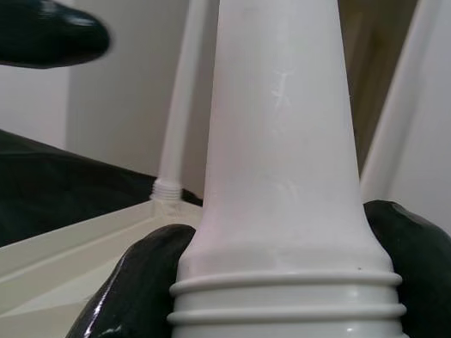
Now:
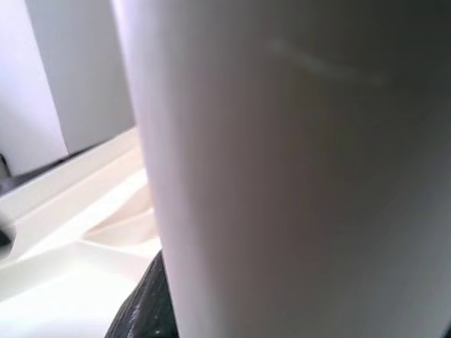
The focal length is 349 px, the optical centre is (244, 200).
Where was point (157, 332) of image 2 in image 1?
on the gripper
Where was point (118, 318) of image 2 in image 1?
on the gripper
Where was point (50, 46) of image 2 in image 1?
[75, 122]
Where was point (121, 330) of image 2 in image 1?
on the gripper
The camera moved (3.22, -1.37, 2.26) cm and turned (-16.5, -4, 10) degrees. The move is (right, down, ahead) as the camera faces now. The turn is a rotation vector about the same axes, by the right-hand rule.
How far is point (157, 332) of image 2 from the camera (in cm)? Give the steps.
Same point in image 1: it moves with the camera, so can't triangulate
Estimated depth ≈ 6.0 cm
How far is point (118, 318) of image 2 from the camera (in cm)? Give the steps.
Same point in image 1: it moves with the camera, so can't triangulate
Estimated depth ≈ 6.5 cm
